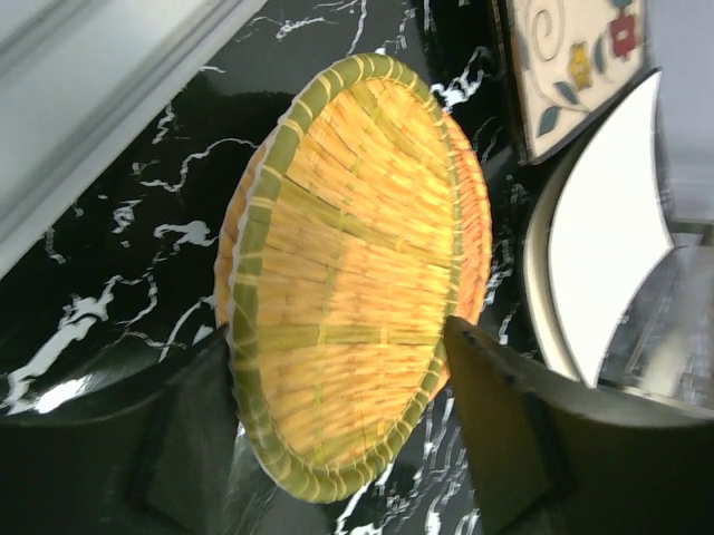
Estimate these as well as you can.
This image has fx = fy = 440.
Query: Given the spot at pixel (x=511, y=409) and the spot at pixel (x=334, y=428), return the one closer to the camera.
Result: spot at pixel (x=511, y=409)
Query: Do you think the spot at pixel (x=23, y=386) or the spot at pixel (x=540, y=87) is closer to the camera?
Result: spot at pixel (x=23, y=386)
Query: For the spot at pixel (x=491, y=511) and the spot at pixel (x=247, y=85), which is farther from the camera?
Result: spot at pixel (x=247, y=85)
Query: How far do you reckon the spot at pixel (x=334, y=428) is from the spot at pixel (x=540, y=87) in millimetres?
Result: 250
